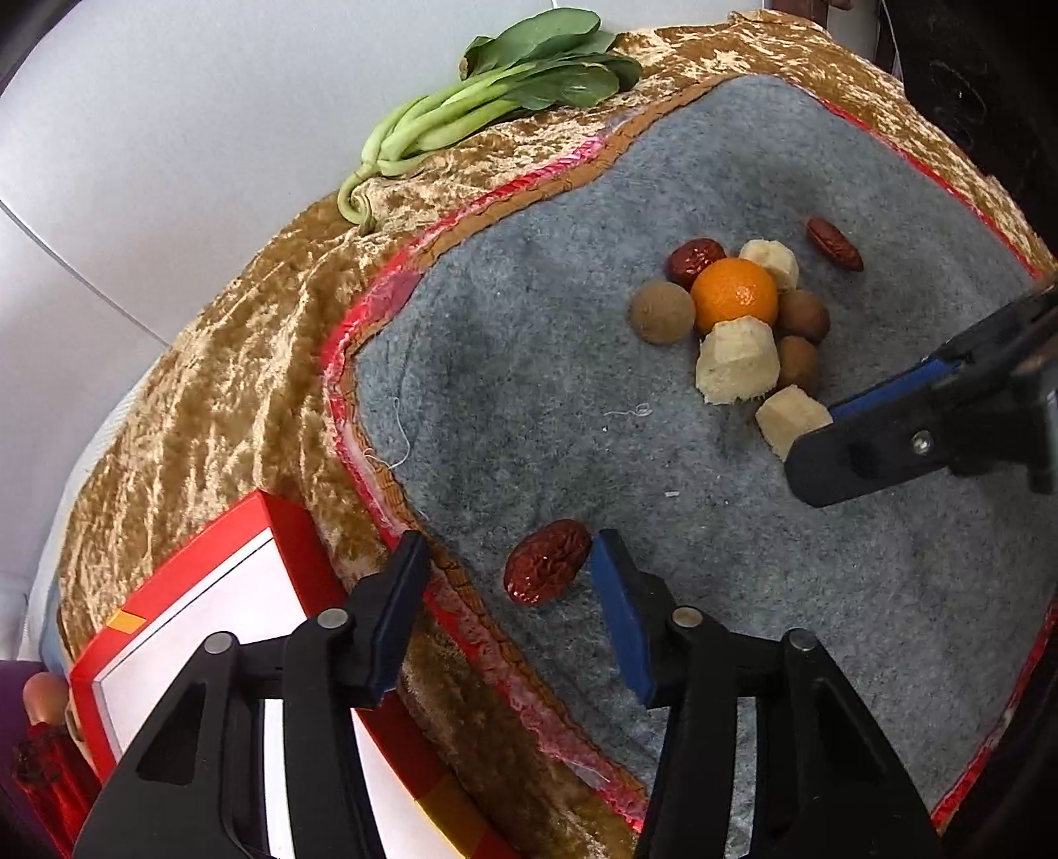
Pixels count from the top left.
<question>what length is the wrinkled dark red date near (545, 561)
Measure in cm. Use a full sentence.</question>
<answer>Measured along its longest side, the wrinkled dark red date near (545, 561) is about 3.0 cm.</answer>
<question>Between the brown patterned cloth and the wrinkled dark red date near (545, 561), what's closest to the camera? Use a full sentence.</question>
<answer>Between the brown patterned cloth and the wrinkled dark red date near (545, 561), the one that comes first in depth is the wrinkled dark red date.</answer>
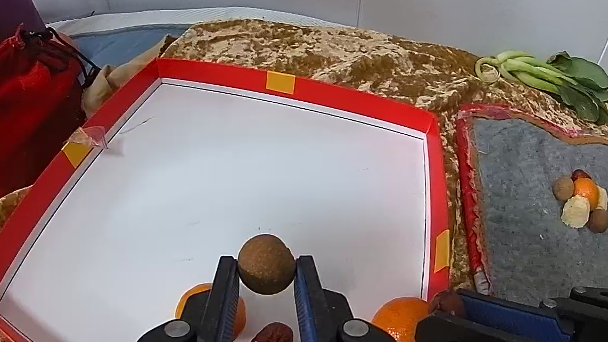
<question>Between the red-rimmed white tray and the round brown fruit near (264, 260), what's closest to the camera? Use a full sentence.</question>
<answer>Between the red-rimmed white tray and the round brown fruit near (264, 260), the one that comes first in depth is the round brown fruit.</answer>
